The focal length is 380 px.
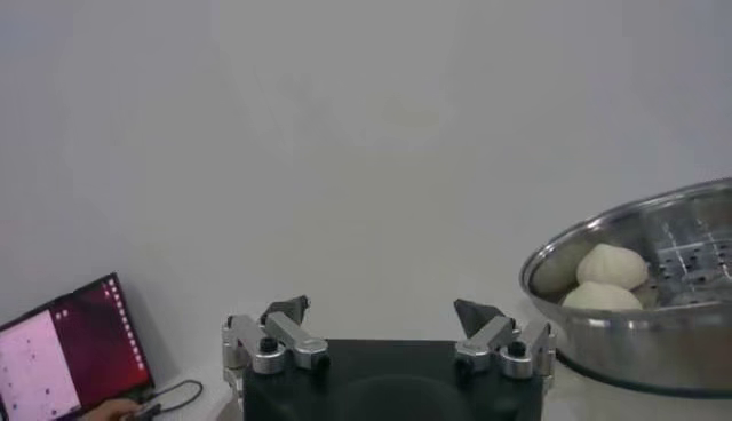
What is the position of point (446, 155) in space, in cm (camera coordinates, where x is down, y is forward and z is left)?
(-10.8, 71.1, -14.9)

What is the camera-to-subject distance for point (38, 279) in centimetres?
86.0

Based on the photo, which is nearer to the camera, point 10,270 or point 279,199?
point 279,199

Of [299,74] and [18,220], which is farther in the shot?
[18,220]

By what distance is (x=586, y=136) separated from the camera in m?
0.674

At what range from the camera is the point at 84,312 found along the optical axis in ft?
2.610

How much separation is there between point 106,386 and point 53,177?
468 mm

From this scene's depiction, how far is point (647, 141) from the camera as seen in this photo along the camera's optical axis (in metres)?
0.662

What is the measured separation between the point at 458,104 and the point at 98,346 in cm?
88.7

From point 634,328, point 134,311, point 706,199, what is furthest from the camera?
point 134,311

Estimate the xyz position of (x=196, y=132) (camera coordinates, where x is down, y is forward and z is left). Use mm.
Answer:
(-165, 772, 354)

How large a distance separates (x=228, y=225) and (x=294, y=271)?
169mm

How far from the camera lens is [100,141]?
803 millimetres

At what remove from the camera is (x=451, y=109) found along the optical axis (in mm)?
700

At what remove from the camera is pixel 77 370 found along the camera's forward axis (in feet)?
2.612

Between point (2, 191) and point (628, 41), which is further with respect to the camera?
point (2, 191)

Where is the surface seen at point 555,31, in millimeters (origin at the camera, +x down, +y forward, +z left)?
(-318, 658, -331)

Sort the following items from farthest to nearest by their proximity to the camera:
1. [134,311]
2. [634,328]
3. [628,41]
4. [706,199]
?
[134,311], [628,41], [706,199], [634,328]

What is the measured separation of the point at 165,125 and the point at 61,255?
0.397 meters

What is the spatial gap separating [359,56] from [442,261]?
423mm

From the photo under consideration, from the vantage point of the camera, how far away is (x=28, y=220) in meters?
0.846

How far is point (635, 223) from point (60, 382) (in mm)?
1121

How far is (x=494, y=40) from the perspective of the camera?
0.675 m
